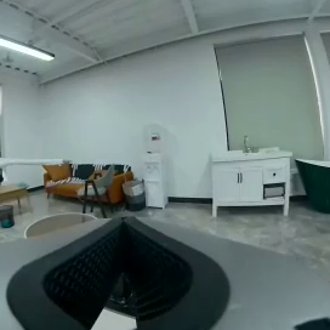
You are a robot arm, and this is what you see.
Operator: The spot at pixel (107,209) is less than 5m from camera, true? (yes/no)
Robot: yes
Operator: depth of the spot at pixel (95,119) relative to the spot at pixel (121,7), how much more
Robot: The spot at pixel (95,119) sits 1.51m further back.
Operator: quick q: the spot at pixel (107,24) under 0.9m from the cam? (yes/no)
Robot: no
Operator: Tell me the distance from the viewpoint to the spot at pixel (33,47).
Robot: Roughly 1.72m from the viewpoint.
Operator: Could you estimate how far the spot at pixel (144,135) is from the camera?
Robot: 2.82m or so.
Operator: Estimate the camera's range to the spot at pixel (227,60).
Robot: About 2.58m.
